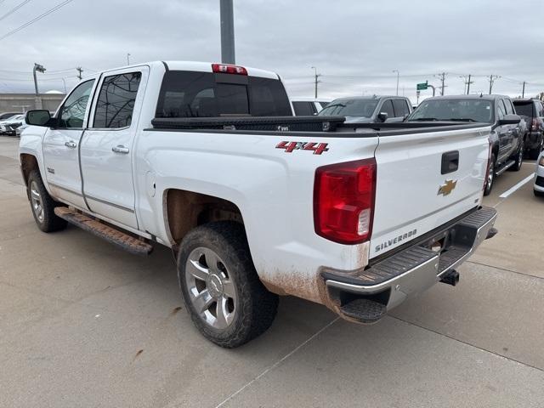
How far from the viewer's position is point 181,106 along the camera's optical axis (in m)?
3.77

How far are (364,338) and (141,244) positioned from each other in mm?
2063

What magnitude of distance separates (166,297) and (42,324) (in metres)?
1.02

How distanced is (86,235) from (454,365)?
15.9ft

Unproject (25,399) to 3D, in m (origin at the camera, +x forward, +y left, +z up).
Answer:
(2.53, 1.49, -1.18)

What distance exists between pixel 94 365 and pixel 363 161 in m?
2.25

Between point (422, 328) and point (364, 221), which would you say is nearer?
point (364, 221)

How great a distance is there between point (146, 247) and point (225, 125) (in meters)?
1.27

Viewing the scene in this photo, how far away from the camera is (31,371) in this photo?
9.18 ft

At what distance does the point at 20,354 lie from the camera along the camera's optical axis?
2.98 meters

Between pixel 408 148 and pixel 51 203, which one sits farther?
pixel 51 203

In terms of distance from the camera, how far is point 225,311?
2.97 meters

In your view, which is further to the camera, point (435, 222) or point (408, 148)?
point (435, 222)

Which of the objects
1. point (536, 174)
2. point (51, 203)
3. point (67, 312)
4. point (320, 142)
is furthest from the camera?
point (536, 174)

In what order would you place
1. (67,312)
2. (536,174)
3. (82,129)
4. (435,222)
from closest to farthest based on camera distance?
(435,222)
(67,312)
(82,129)
(536,174)

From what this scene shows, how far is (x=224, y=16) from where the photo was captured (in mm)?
9016

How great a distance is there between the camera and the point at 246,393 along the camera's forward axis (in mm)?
2568

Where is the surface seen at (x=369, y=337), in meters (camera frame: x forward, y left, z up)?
(3.17, -0.74, -1.02)

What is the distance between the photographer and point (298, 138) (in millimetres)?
2297

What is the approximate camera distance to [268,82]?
4.59m

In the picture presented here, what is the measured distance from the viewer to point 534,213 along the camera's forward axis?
6430 mm

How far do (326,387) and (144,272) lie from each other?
2.57 metres

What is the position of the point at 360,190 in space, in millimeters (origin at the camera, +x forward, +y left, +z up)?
(2154, -458, 68)
